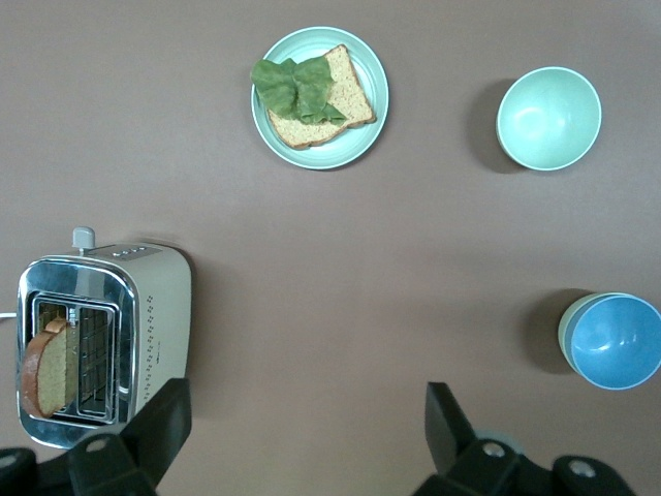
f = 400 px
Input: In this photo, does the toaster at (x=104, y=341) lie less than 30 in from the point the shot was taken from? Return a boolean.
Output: true
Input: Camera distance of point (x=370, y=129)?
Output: Roughly 23.0 in from the viewpoint.
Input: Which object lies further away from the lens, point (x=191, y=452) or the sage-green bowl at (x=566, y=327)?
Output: I think point (x=191, y=452).
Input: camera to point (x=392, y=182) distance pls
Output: Approximately 24.0 in.
